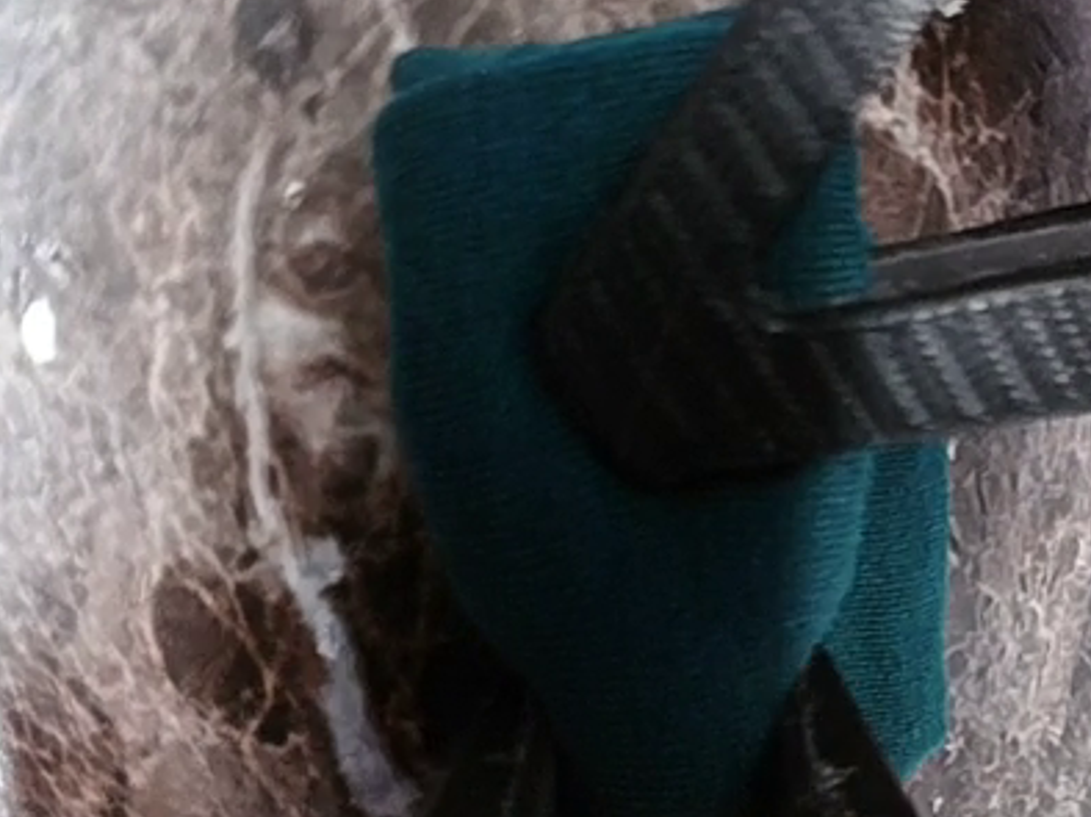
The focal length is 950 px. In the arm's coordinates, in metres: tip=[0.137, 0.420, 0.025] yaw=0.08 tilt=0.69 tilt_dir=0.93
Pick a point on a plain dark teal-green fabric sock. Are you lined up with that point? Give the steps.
Plain dark teal-green fabric sock: at (663, 618)
Spot straight below the gripper: (663, 694)
Error right in the picture: about -0.005 m
Error up in the picture: about 0.011 m
Picture right, in the arm's axes = (cos(yaw), sin(yaw)) = (cos(0.08), sin(0.08)) = (0.997, 0.080)
Picture up, in the arm's axes = (-sin(yaw), cos(yaw)) = (-0.080, 0.997)
Move = error right * picture right + error up * picture up = -0.005 * (0.997, 0.080) + 0.011 * (-0.080, 0.997) = (-0.006, 0.011) m
Target = tip + move = (0.137, 0.420) + (-0.006, 0.011) = (0.131, 0.431) m
Distance to move = sqrt((-0.006)^2 + 0.011^2) = 0.013 m
Lined up (within 0.02 m)? 0.013 < 0.02, so yes
